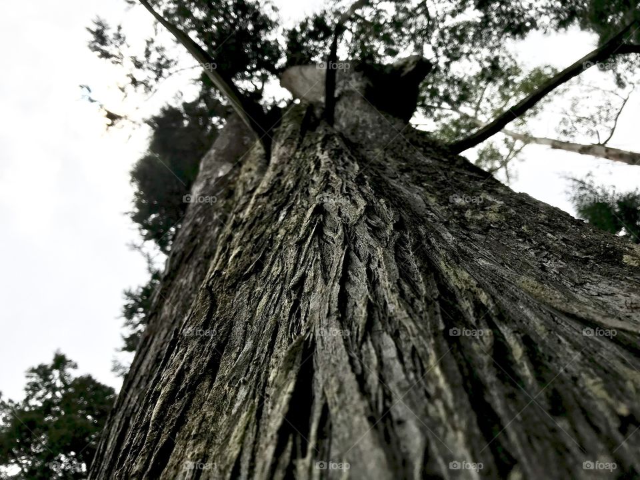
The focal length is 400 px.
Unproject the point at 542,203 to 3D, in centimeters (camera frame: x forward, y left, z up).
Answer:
(272, -153, 25)

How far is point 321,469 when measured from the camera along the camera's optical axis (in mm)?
1021

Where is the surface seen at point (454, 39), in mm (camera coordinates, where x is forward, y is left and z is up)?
(5137, -1747, 2605)

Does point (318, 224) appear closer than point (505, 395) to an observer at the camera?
No

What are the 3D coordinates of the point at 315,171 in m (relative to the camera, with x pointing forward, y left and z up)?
(2.97, 0.03, 0.52)

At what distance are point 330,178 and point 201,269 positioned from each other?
5.53 feet

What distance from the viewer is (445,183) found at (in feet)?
9.92

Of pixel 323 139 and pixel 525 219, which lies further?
pixel 323 139

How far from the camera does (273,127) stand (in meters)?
4.66

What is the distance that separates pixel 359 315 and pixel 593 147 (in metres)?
6.25

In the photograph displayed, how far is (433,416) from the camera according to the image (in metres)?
1.08

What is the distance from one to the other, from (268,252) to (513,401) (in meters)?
1.54

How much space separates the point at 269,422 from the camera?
48.5 inches

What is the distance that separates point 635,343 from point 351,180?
5.75ft

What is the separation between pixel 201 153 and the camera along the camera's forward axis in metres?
8.09

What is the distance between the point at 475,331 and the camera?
55.7 inches

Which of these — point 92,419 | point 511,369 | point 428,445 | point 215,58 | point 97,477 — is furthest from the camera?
point 92,419

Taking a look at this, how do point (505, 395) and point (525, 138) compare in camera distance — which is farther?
point (525, 138)

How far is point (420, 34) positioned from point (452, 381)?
5.09 metres

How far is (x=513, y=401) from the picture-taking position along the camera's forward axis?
3.77ft

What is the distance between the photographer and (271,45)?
516 cm

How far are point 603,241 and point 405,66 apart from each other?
12.5 ft

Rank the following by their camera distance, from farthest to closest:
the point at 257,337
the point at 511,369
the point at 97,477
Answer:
1. the point at 97,477
2. the point at 257,337
3. the point at 511,369
